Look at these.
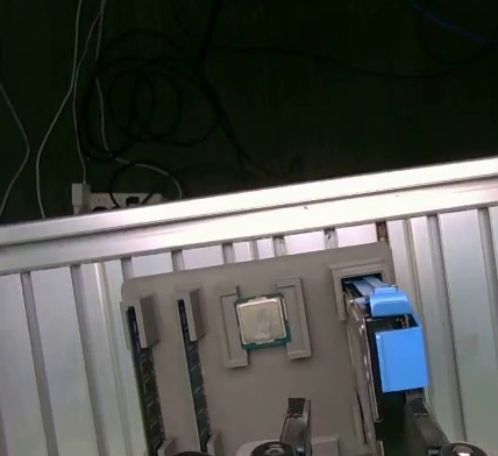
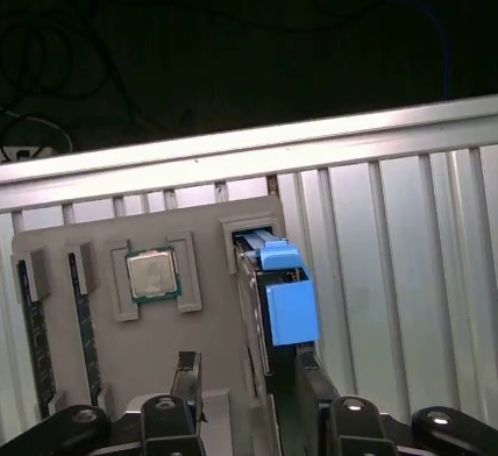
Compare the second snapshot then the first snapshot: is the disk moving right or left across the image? right
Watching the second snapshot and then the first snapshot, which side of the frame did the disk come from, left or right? left
